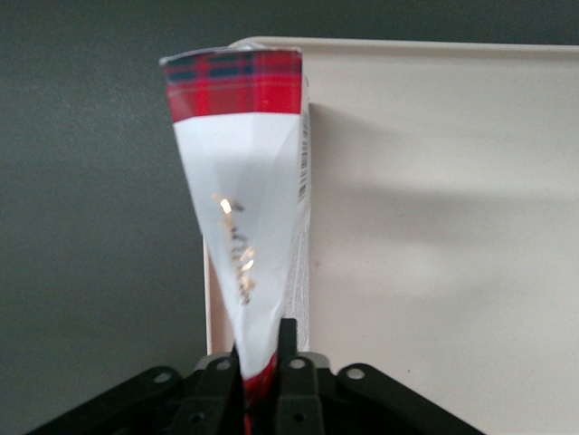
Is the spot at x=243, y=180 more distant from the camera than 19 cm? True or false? false
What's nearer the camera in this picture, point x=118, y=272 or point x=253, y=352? point x=253, y=352
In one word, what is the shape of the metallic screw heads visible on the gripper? Round
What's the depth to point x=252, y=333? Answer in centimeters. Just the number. 11.0
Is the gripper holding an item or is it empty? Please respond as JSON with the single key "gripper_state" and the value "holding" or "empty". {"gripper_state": "holding"}
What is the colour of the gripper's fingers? Black
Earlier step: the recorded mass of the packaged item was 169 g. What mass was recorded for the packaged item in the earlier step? The recorded mass of the packaged item was 169 g.
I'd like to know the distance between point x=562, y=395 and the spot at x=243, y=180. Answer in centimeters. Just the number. 28.0
